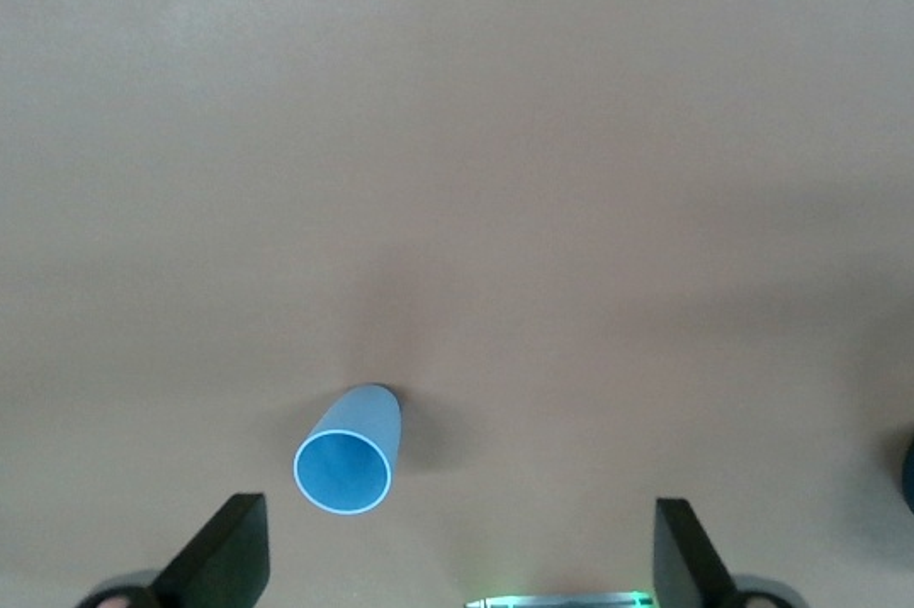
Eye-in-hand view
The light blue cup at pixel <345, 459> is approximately 3.0 inches in width.
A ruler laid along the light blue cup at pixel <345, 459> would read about 4.4 inches.
